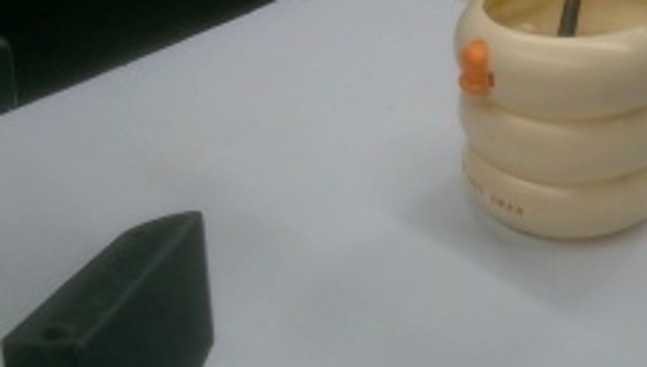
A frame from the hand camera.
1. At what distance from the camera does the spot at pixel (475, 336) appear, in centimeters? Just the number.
25.2
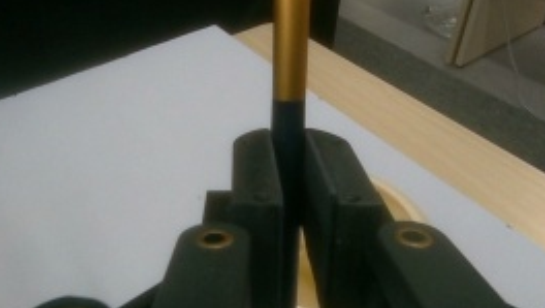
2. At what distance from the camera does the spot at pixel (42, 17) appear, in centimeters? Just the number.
60.1
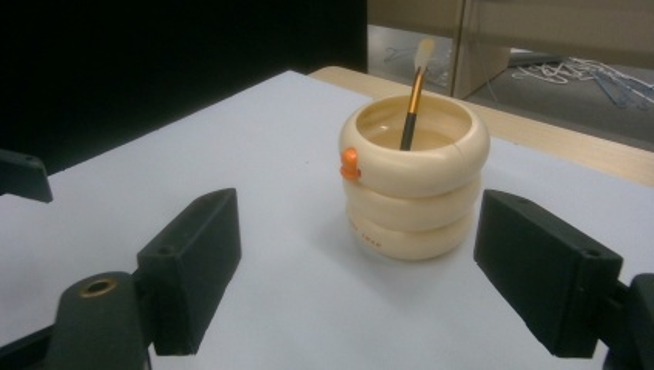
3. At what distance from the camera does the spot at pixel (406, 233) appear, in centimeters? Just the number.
24.0
